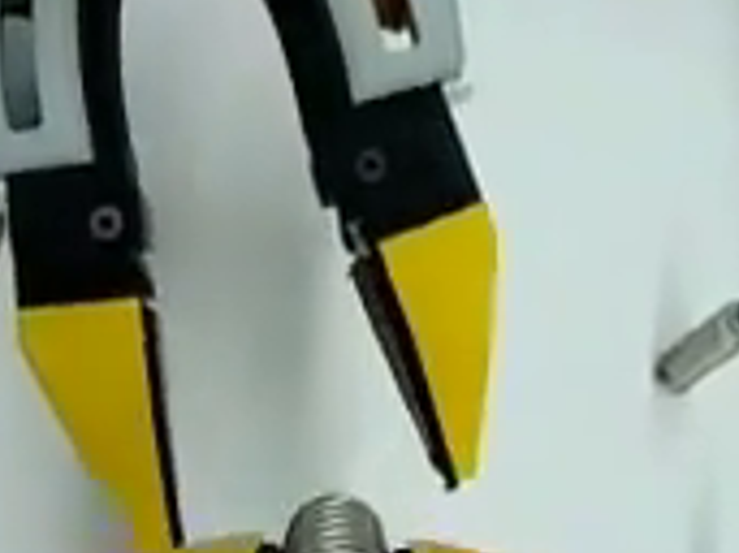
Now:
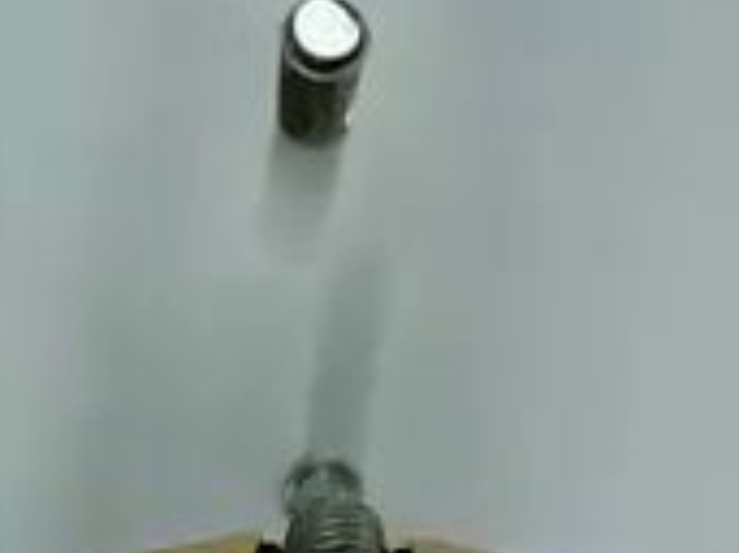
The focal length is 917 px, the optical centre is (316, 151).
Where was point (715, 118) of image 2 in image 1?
out of view
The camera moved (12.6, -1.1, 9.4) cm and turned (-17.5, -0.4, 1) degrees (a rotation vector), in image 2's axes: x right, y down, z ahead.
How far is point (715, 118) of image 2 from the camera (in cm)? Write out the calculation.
Same point in image 1: out of view, so can't triangulate
Depth by eye ≈ 21.5 cm
